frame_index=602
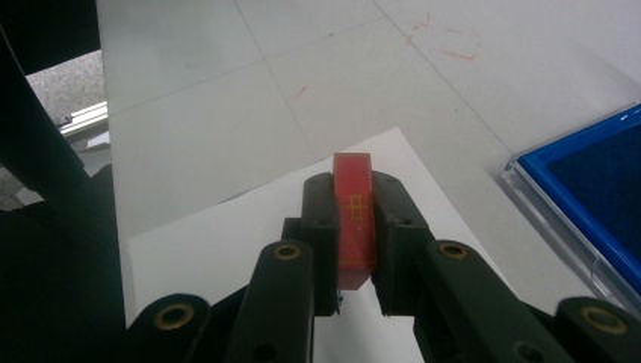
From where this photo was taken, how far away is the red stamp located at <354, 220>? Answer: Approx. 9.0 centimeters
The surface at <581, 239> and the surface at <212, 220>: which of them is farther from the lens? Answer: The surface at <212, 220>
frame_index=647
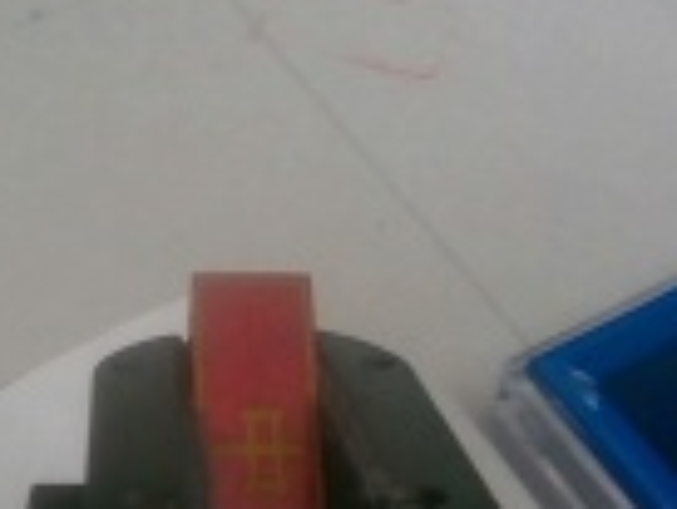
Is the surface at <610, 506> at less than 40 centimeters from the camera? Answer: Yes
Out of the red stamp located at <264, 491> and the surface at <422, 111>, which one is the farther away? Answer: The surface at <422, 111>
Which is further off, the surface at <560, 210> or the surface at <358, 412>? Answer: The surface at <560, 210>
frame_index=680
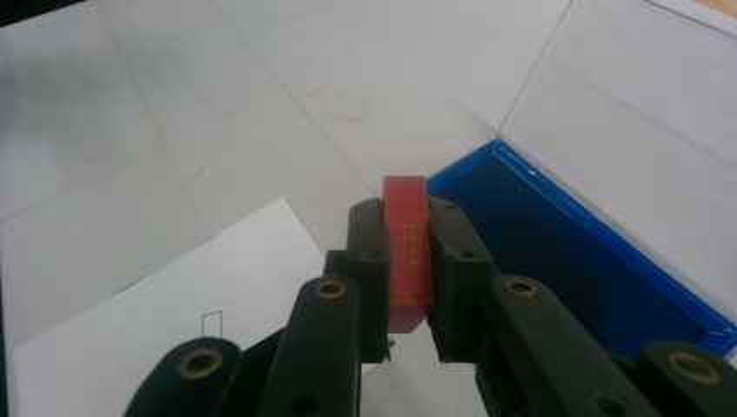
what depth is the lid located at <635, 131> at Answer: Approx. 22.6 centimeters
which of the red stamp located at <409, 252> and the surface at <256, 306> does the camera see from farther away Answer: The surface at <256, 306>
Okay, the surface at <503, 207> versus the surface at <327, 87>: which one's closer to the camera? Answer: The surface at <503, 207>
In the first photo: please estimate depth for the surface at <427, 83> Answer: Approx. 19.5 centimeters
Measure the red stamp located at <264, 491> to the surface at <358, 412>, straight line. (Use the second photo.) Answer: Approx. 1.0 centimeters
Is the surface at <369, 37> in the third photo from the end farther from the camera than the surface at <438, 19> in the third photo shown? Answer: No
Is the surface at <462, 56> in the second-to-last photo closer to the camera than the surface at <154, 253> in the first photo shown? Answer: No
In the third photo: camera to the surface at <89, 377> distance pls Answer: Approx. 17.3 centimeters
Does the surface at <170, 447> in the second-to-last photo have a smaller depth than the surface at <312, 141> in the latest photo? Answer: Yes
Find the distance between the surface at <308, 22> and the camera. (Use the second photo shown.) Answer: Approx. 25.6 centimeters
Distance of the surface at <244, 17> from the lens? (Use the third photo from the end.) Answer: Approx. 24.5 centimeters
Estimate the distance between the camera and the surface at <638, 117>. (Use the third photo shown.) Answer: Approx. 23.2 centimeters
